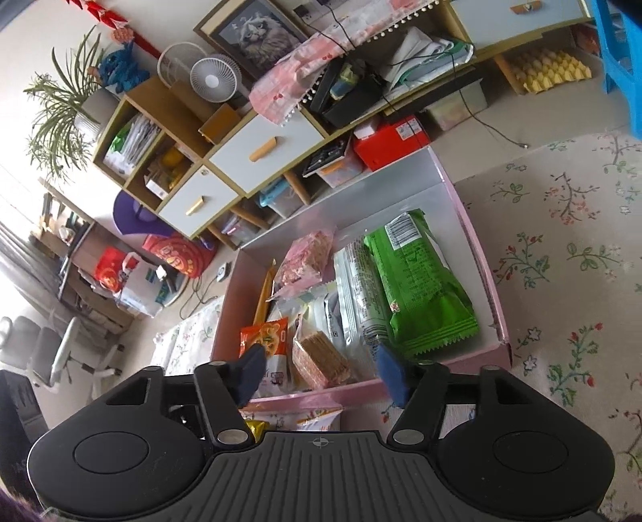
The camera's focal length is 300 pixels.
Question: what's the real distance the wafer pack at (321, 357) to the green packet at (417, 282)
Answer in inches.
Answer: approx. 3.1 in

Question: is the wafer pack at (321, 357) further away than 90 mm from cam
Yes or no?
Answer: yes

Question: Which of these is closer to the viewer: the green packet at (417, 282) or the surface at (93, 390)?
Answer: the green packet at (417, 282)

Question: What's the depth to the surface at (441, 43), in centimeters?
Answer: approx. 60.3 cm

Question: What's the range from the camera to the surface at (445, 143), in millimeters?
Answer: approx. 799 mm

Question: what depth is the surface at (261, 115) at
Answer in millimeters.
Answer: approx. 801 mm

